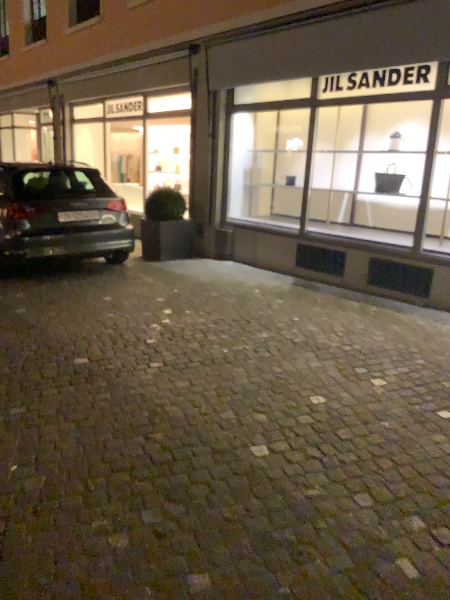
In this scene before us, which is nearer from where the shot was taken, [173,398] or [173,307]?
[173,398]

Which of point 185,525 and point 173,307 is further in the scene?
point 173,307

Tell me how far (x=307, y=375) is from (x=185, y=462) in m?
1.29

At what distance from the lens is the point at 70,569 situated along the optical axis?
1795 millimetres

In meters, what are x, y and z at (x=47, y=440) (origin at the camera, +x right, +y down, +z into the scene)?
(-0.93, 0.77, 2.63)

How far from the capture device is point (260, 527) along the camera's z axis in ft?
6.61

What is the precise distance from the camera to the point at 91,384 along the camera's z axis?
10.8 ft

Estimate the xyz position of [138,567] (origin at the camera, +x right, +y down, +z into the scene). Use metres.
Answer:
(-0.31, 0.98, 1.81)

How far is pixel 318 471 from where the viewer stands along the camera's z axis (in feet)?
7.84

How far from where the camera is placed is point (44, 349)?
152 inches

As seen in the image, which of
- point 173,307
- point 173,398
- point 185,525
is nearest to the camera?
point 185,525

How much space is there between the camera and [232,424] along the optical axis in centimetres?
281

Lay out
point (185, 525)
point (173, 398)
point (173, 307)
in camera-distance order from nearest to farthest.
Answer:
point (185, 525)
point (173, 398)
point (173, 307)

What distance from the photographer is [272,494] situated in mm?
2217

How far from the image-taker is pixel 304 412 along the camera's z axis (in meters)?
2.94

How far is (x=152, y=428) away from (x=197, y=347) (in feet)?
4.15

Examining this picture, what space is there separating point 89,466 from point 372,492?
132 cm

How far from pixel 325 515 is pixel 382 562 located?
30 cm

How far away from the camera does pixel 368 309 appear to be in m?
4.91

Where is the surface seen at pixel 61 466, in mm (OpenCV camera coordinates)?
(-779, 826, 2406)

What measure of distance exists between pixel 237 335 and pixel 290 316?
69 cm

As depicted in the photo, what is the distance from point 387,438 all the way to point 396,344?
1483mm
